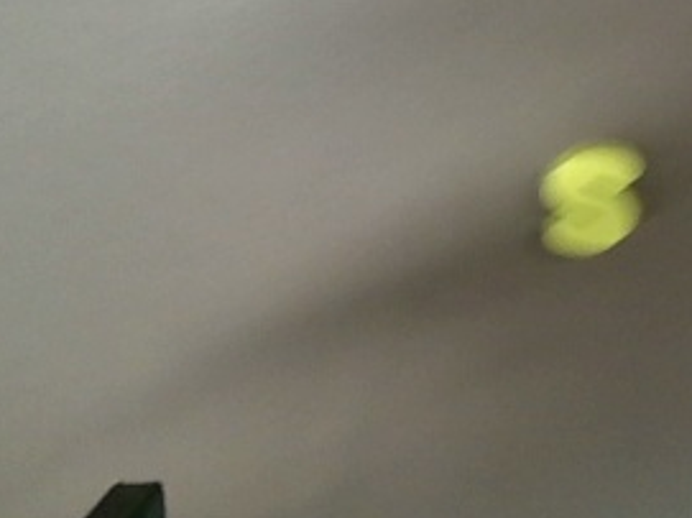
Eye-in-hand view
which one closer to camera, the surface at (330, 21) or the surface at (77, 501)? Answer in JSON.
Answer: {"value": "surface at (330, 21)"}
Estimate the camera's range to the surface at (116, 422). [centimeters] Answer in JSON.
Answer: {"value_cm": 27.6}
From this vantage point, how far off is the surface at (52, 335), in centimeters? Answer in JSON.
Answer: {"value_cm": 27.0}
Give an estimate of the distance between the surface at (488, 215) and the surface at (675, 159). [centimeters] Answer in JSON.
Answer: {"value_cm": 4.7}
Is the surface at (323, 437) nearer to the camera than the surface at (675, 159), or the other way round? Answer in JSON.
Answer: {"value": "surface at (675, 159)"}
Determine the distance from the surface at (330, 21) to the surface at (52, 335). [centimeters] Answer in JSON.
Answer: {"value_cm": 10.8}
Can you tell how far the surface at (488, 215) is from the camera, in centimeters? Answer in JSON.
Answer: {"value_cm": 24.1}
